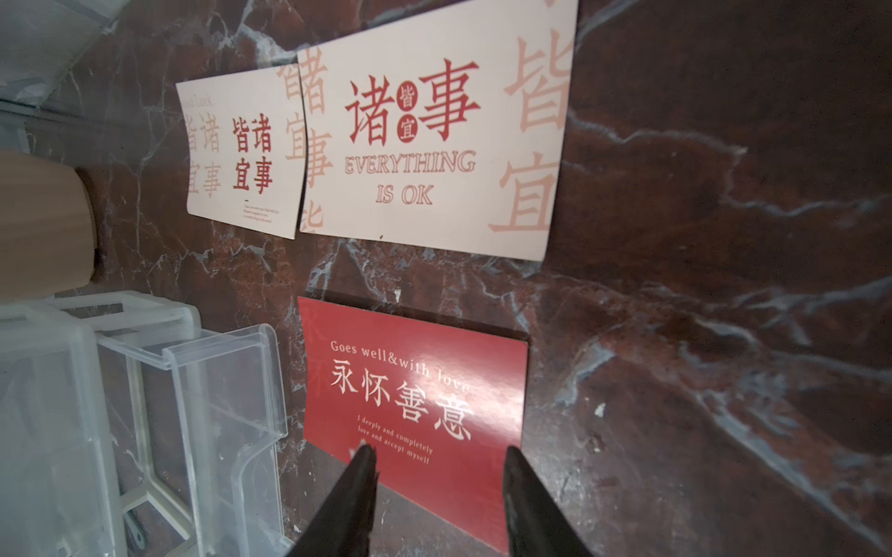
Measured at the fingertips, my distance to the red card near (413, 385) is 7.3 centimeters.
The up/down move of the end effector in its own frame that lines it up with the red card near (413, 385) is 3.4 centimeters down.
